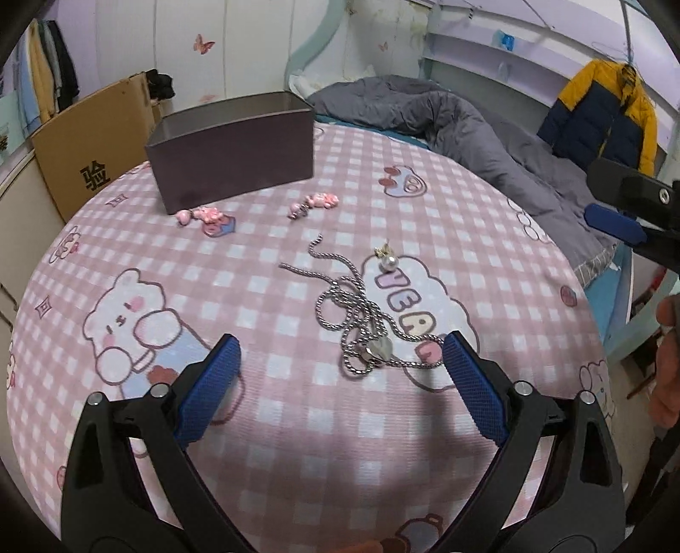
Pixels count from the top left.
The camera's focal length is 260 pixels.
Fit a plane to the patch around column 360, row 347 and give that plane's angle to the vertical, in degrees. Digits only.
89

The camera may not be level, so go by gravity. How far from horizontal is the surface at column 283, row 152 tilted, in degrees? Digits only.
90

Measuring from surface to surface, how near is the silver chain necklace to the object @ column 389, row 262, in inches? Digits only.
0.7

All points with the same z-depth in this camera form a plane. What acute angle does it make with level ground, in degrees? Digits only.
38

